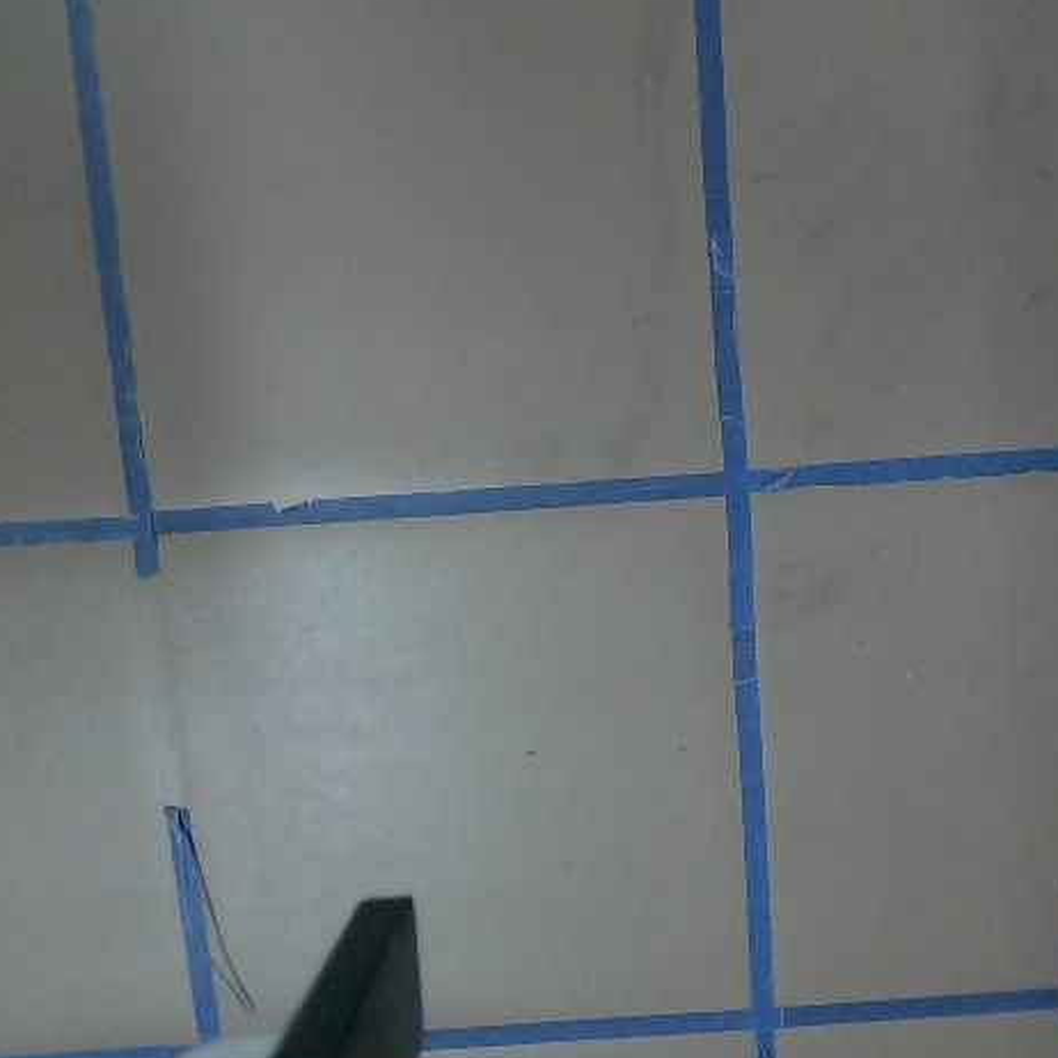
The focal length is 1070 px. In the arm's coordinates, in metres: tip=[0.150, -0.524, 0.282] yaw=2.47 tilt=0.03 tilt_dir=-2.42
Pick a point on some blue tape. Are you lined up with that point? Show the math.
Blue tape: at (113, 262)
Where the gripper would land: (682, 615)
Error right in the picture ≈ -0.225 m
Error up in the picture ≈ 0.150 m
Picture right, in the arm's axes = (cos(yaw), sin(yaw)) = (cos(2.47), sin(2.47)) = (-0.783, 0.622)
Picture up, in the arm's axes = (-sin(yaw), cos(yaw)) = (-0.622, -0.783)
Move = error right · picture right + error up · picture up = -0.225 · (-0.783, 0.622) + 0.150 · (-0.622, -0.783) = (0.083, -0.257) m
Goal = tip + move = (0.150, -0.524) + (0.083, -0.257) = (0.233, -0.781) m
Distance to move = √(0.083² + (-0.257)²) = 0.270 m
Lined up (within 0.02 m)? 0.270 ≥ 0.02, so no
